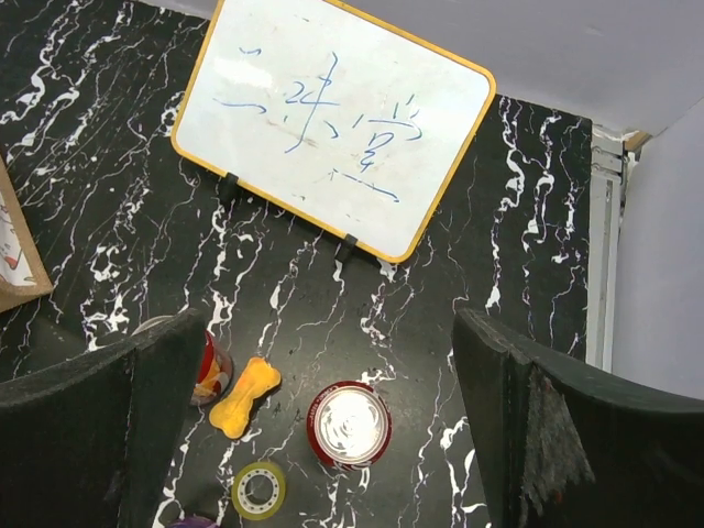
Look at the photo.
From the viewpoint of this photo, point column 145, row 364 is 10.6 centimetres away.
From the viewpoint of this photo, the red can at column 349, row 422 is 31.3 centimetres away.
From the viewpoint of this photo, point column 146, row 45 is 56.7 centimetres away.
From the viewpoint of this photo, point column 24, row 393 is 7.6 centimetres away.
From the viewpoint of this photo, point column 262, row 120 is 46.0 centimetres away.
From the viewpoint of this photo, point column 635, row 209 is 56.4 centimetres away.
